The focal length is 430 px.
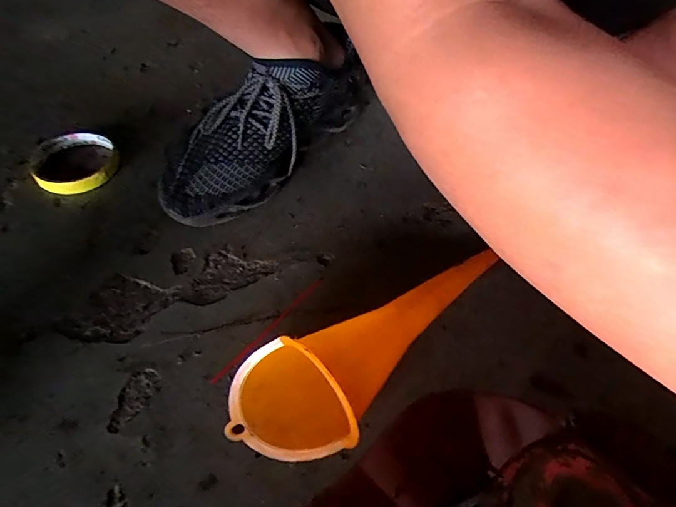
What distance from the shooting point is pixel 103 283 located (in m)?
0.38

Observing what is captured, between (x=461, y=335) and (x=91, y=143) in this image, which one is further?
(x=91, y=143)

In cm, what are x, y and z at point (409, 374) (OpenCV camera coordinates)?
(5.4, 9.2, 32.7)

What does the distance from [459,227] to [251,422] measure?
26.5cm

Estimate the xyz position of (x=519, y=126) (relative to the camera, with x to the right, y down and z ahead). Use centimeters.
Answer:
(5.9, -4.1, 14.0)

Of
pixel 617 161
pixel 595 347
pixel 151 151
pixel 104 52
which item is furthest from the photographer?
pixel 104 52

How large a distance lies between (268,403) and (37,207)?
0.31 metres

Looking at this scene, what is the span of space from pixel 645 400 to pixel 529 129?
0.29m

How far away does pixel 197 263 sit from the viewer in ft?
1.27

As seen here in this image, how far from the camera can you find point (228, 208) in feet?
1.34

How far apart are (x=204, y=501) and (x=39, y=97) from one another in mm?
465

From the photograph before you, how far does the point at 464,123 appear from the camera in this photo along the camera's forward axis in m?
0.15

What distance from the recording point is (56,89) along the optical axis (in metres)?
0.51

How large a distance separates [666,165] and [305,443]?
244 mm

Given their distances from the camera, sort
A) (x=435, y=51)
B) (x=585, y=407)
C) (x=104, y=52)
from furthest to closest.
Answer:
1. (x=104, y=52)
2. (x=585, y=407)
3. (x=435, y=51)

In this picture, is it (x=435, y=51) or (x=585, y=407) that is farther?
(x=585, y=407)

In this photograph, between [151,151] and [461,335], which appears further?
[151,151]

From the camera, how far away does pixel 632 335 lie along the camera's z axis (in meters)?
0.13

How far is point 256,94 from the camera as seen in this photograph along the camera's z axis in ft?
1.30

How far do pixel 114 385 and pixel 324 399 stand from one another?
0.16m

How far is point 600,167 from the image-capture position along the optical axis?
130mm

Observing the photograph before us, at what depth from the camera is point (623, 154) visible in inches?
5.05

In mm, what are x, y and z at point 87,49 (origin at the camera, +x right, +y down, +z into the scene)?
(-306, -249, 525)
